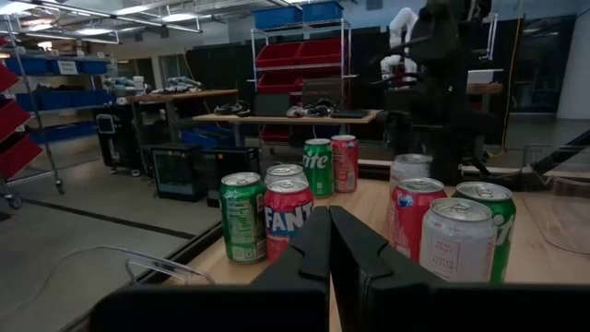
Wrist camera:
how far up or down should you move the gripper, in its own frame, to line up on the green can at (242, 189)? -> down: 10.4 cm
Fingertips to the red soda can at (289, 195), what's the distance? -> 24.6 cm
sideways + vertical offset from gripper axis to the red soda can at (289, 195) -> left: 1.9 cm / down: 9.4 cm
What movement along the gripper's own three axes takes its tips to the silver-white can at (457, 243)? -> right: 13.4 cm / down: 9.8 cm / forward: 13.2 cm
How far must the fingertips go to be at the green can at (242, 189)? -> 29.4 cm
